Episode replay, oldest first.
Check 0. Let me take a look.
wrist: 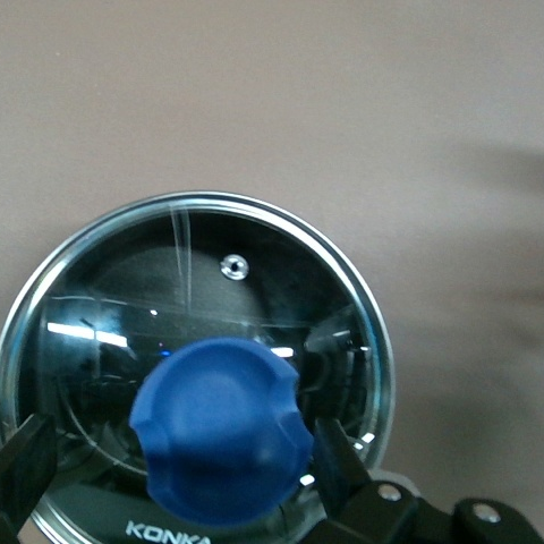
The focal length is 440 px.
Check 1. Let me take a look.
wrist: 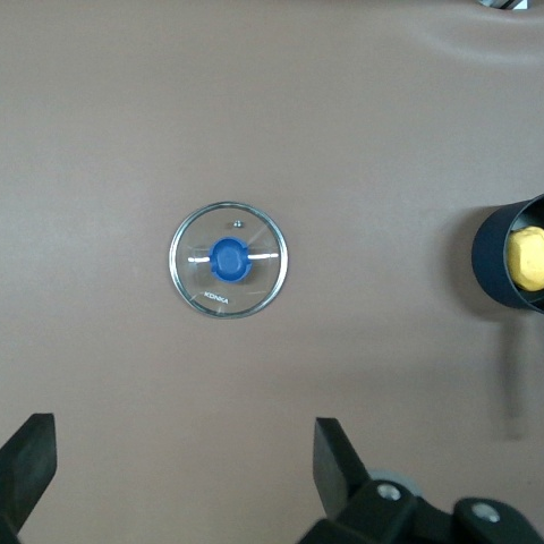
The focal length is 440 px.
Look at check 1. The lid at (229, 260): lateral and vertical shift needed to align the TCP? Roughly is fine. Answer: Right: 3 cm and up: 5 cm.
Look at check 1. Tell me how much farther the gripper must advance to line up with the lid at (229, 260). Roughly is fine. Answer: 44 cm.
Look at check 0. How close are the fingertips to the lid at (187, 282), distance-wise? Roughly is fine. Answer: 9 cm.
